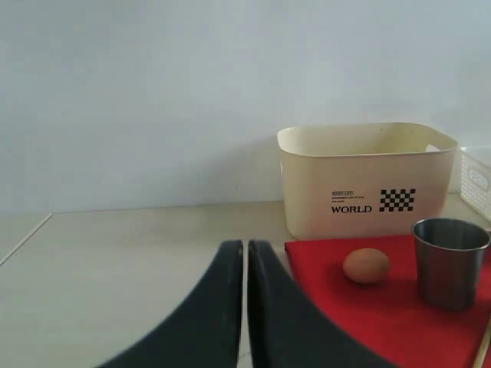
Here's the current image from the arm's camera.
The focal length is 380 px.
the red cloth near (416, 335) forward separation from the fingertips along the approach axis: 19.1 cm
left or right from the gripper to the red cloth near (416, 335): Right
